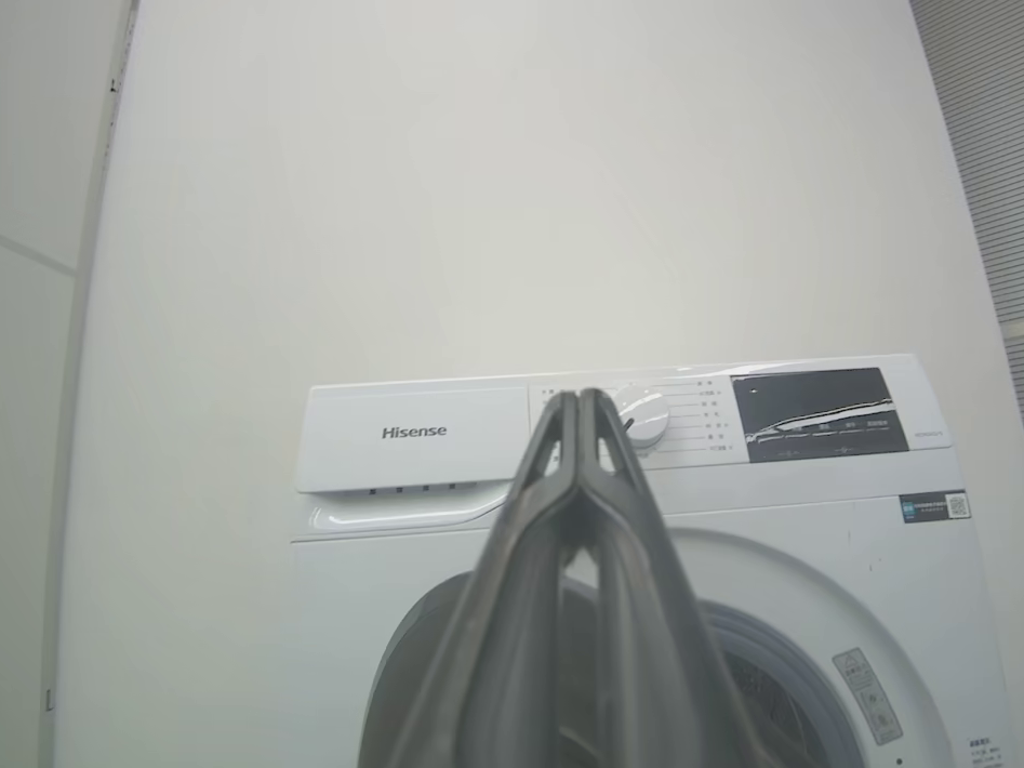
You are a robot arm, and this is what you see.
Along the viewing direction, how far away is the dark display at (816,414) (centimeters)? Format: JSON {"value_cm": 50.0}
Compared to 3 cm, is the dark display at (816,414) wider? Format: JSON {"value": true}
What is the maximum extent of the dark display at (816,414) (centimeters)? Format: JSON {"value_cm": 15.2}
